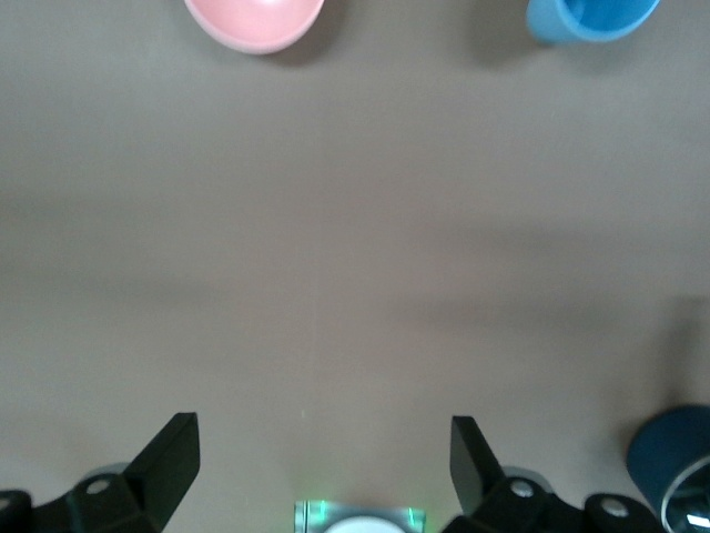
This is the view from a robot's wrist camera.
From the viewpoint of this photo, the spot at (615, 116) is 17.7 inches away.
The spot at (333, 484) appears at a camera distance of 24.7 inches.
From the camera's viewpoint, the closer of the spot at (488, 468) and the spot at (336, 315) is the spot at (488, 468).
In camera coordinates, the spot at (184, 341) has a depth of 21.8 inches.
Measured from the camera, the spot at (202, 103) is 18.0 inches away.
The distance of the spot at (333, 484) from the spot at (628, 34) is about 26.1 inches.
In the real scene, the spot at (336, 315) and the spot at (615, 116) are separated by 15.0 inches, point to point.
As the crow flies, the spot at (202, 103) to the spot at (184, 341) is 11.5 inches.
